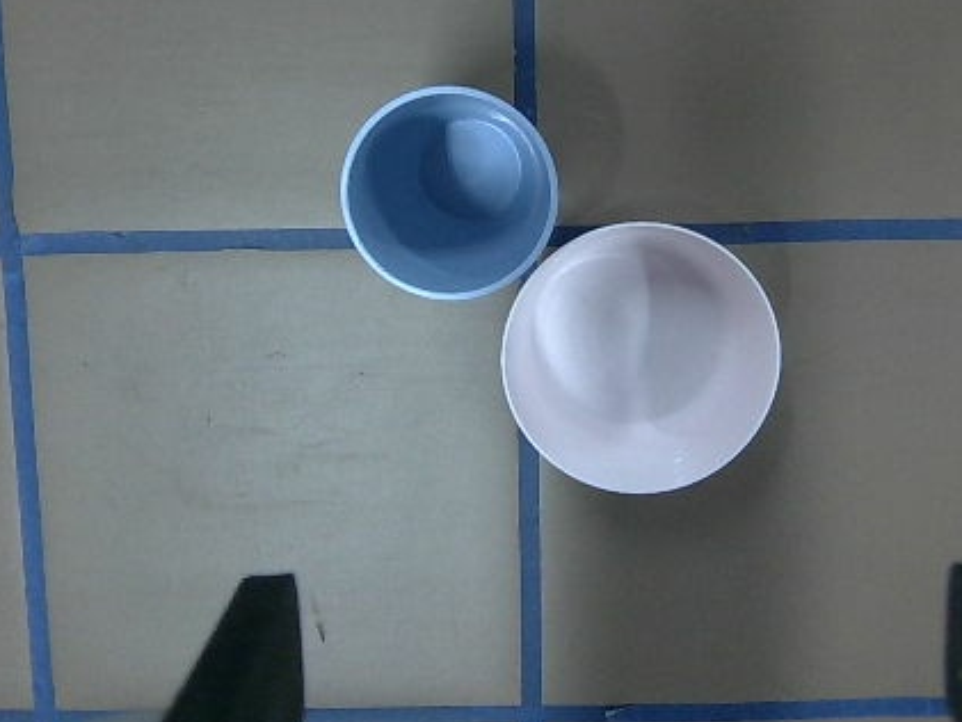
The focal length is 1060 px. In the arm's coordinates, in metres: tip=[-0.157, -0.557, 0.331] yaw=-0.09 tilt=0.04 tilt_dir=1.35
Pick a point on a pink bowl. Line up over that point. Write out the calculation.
Pink bowl: pixel (640, 357)
Going straight down, the gripper lands at: (563, 281)
Offset right in the image ~ 0.035 m
Offset up in the image ~ -0.037 m
Image right, in the arm's axes = (cos(yaw), sin(yaw)) = (cos(-0.09), sin(-0.09)) = (0.996, -0.090)
Image up, in the arm's axes = (-sin(yaw), cos(yaw)) = (0.090, 0.996)
Move = offset right * image right + offset up * image up = 0.035 * (0.996, -0.090) + (-0.037) * (0.090, 0.996) = (0.032, -0.040) m
Target = tip + move = (-0.157, -0.557) + (0.032, -0.040) = (-0.125, -0.597) m
Length of the move = sqrt(0.032**2 + (-0.040)**2) = 0.051 m
Lined up already (within 0.02 m)? 0.051 >= 0.02, so no
